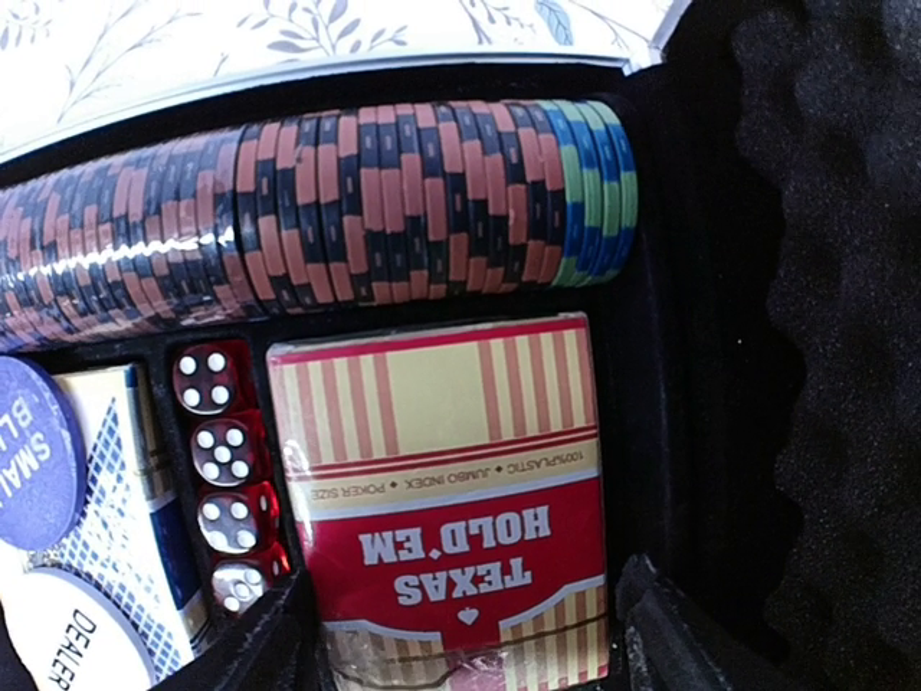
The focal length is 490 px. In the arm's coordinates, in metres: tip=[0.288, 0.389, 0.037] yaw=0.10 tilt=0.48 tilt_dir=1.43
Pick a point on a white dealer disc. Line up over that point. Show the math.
White dealer disc: pixel (75, 625)
Spot straight below the gripper: (469, 591)
Gap right in the image: about -0.097 m
Gap up in the image: about -0.013 m
Image right, in the arm's axes = (cos(yaw), sin(yaw)) = (cos(0.10), sin(0.10)) = (0.995, 0.100)
Image up, in the arm's axes = (-sin(yaw), cos(yaw)) = (-0.100, 0.995)
Move = gap right * image right + gap up * image up = -0.097 * (0.995, 0.100) + (-0.013) * (-0.100, 0.995) = (-0.095, -0.023) m
Goal = tip + move = (0.288, 0.389) + (-0.095, -0.023) = (0.193, 0.366) m
Distance to move = sqrt((-0.095)^2 + (-0.023)^2) = 0.098 m
Already lined up (within 0.02 m)? 0.098 >= 0.02, so no
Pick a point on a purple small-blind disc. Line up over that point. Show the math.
Purple small-blind disc: pixel (43, 454)
Spot straight below the gripper: (469, 591)
Gap right in the image: about -0.095 m
Gap up in the image: about 0.030 m
Image right, in the arm's axes = (cos(yaw), sin(yaw)) = (cos(0.10), sin(0.10)) = (0.995, 0.100)
Image up, in the arm's axes = (-sin(yaw), cos(yaw)) = (-0.100, 0.995)
Move = gap right * image right + gap up * image up = -0.095 * (0.995, 0.100) + 0.030 * (-0.100, 0.995) = (-0.098, 0.020) m
Goal = tip + move = (0.288, 0.389) + (-0.098, 0.020) = (0.190, 0.409) m
Distance to move = sqrt((-0.098)^2 + 0.020^2) = 0.100 m
Already lined up (within 0.02 m)? 0.100 >= 0.02, so no
